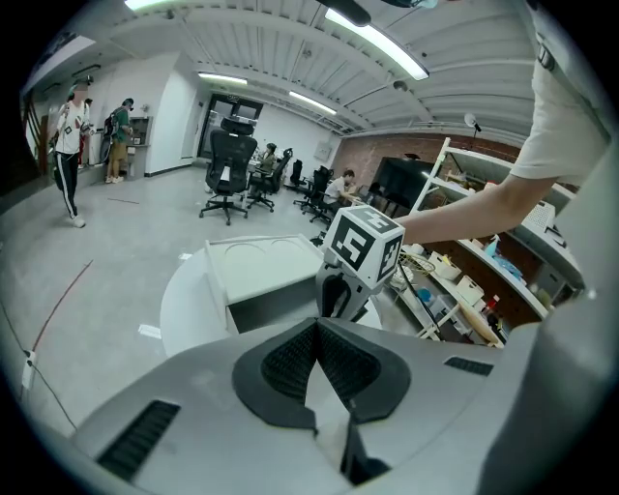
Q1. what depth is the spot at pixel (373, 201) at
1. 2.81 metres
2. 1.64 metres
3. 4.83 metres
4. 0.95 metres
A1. 1.

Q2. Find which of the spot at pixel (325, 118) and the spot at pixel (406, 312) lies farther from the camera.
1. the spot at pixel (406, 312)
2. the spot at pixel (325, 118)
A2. 2.

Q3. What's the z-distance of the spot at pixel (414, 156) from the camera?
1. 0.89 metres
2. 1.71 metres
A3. 2.

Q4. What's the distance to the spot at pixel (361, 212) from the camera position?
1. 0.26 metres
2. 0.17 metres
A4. 2.

